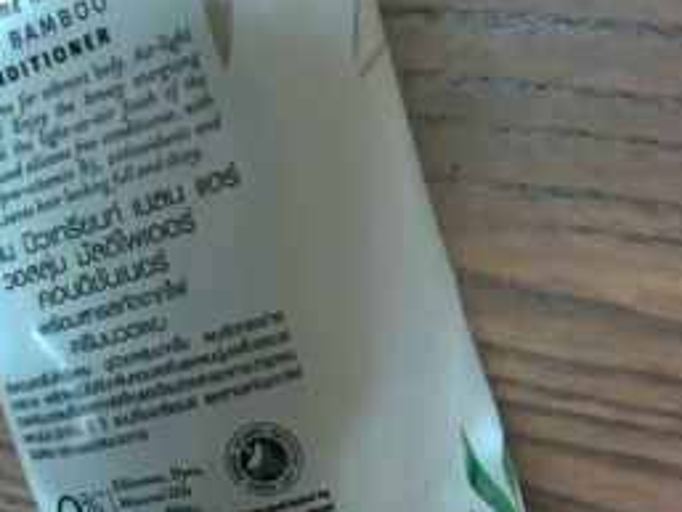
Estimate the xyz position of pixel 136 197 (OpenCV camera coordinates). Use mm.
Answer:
(-26, -8, 109)

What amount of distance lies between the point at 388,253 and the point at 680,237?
0.042 meters

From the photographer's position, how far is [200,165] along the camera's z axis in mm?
110

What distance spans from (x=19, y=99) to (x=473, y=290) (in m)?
0.070

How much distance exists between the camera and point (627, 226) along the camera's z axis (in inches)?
5.10

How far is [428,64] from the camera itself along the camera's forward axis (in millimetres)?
125

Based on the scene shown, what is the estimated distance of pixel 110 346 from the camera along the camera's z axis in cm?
11.1

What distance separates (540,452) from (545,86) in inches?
2.15

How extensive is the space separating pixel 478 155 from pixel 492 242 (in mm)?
13

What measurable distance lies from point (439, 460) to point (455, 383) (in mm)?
11

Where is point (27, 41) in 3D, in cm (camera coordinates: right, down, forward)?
(-4.0, -2.7, 10.7)

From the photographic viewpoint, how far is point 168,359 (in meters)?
0.111

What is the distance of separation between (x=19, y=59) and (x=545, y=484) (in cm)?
9.9

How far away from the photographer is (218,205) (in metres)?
0.111

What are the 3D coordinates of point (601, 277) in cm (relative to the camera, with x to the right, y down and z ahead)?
(3.7, 0.3, 13.1)

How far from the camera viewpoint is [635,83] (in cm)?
12.6

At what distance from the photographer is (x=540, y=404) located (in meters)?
0.134

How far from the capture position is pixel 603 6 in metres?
0.124
